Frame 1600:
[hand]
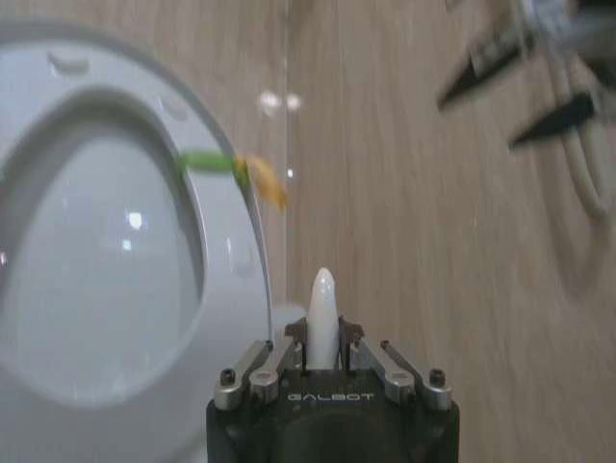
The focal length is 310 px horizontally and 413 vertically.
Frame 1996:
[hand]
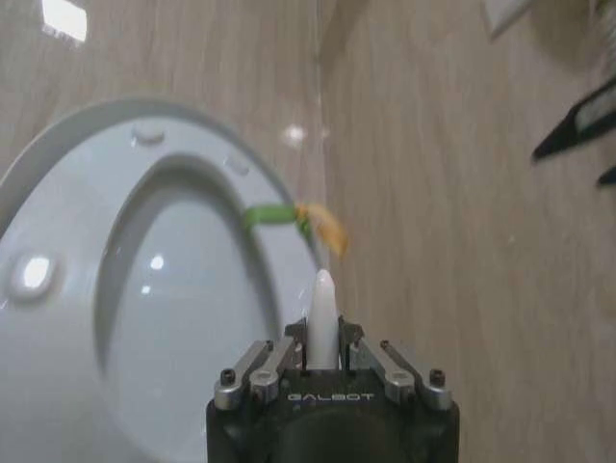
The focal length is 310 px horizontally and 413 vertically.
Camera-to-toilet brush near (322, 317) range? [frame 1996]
0.192 metres
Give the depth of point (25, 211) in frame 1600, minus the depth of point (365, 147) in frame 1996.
-0.556 metres
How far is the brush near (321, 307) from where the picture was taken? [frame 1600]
0.190 metres
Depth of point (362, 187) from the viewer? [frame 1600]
0.742 metres
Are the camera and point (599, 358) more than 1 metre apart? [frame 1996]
no
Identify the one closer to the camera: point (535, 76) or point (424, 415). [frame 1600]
point (424, 415)
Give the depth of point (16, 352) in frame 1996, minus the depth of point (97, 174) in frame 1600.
-0.164 metres
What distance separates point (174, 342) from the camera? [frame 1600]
0.384 metres
